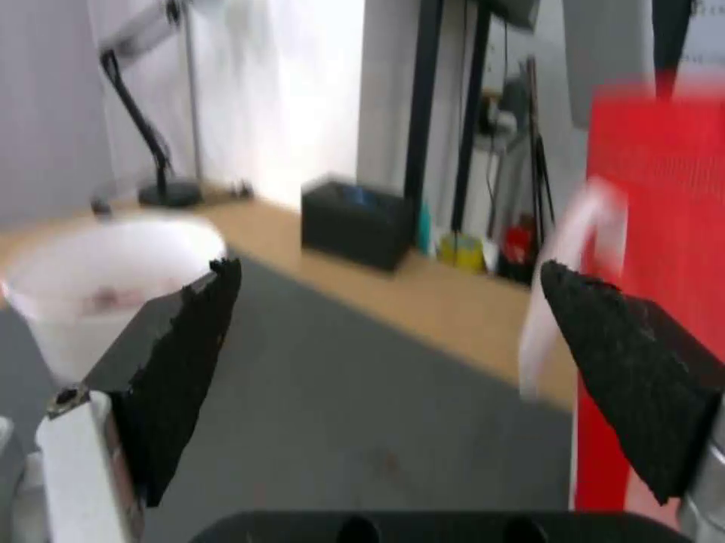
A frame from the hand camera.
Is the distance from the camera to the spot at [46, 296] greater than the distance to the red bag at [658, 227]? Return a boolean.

True

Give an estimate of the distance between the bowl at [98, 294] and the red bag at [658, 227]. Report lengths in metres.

Approximately 0.611m.

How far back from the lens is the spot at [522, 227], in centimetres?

Approximately 251.2cm.

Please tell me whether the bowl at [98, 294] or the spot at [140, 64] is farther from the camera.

The spot at [140, 64].

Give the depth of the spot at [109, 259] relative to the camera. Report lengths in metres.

Approximately 0.523m.

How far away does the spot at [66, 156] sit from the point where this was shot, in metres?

Approximately 1.098m.

